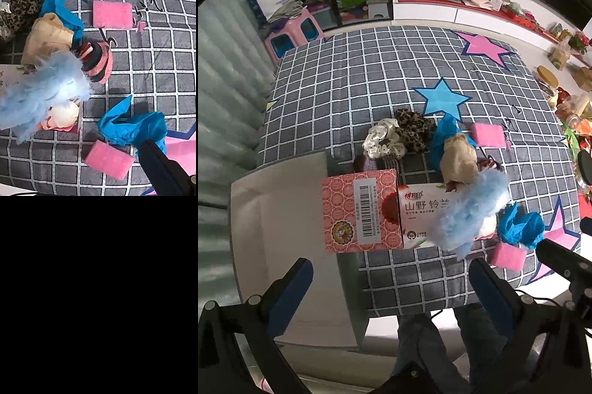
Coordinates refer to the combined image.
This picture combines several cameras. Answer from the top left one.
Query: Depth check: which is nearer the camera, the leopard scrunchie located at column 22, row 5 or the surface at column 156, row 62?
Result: The leopard scrunchie located at column 22, row 5 is closer to the camera.
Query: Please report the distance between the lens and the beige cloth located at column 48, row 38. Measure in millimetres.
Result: Its depth is about 237 millimetres.
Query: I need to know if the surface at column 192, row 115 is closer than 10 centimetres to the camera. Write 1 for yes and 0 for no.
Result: 0
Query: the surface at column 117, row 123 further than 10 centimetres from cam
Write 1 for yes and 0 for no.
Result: 1
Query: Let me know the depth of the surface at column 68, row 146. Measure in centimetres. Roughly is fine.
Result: Its depth is about 30 centimetres.
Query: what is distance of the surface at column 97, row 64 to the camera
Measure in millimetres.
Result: Approximately 255 millimetres.
